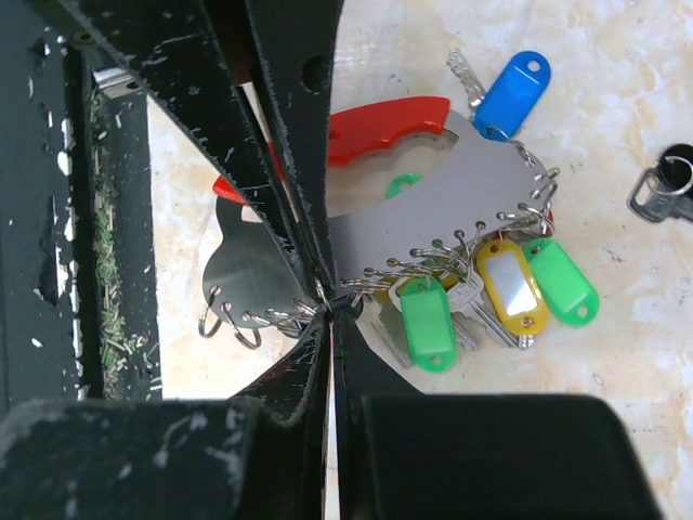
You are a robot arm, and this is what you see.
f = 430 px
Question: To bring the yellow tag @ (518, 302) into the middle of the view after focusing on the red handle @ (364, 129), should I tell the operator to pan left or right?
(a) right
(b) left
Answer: a

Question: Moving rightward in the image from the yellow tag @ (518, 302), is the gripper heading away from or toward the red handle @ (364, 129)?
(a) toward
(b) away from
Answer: b

